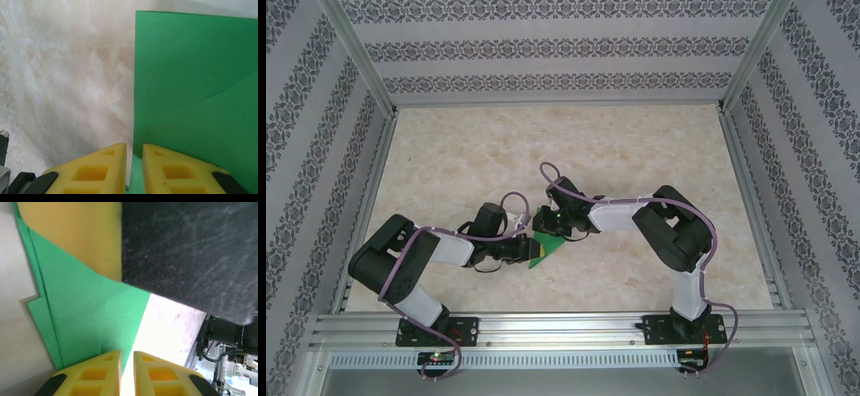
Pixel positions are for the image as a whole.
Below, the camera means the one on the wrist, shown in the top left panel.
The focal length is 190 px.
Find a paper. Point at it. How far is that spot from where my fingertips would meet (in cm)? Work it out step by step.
Where the fingertips would meet: pixel (136, 151), depth ~ 9.3 cm
Paper: pixel (212, 82), depth ~ 6.2 cm
Forward = object depth - fingertip depth = 6.2 - 9.3 = -3.1 cm
Right of the fingertips ~ 2.5 cm
Down from the fingertips ~ -3.4 cm
Straight-line distance = sqrt(forward**2 + right**2 + down**2) = sqrt((-3.1)**2 + 2.5**2 + (-3.4)**2) = 5.2 cm
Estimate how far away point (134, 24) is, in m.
0.08
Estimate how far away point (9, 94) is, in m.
0.22
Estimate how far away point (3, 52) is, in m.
0.20
